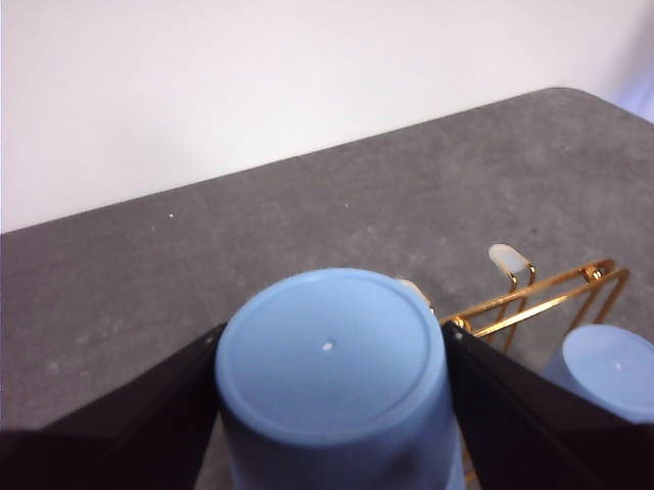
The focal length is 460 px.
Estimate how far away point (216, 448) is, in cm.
36.4
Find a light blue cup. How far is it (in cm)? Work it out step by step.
Pixel: (332, 368)
Edge pixels: (220, 398), (447, 373)
Apparent span = sqrt((447 - 220)^2 + (398 - 373)^2) = 228 px
Real span ≈ 5.0 cm
Depth = focal length * real span / apparent span = 460 * 5.0 / 228 = 10.1 cm
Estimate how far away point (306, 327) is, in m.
0.113
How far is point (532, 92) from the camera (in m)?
0.876
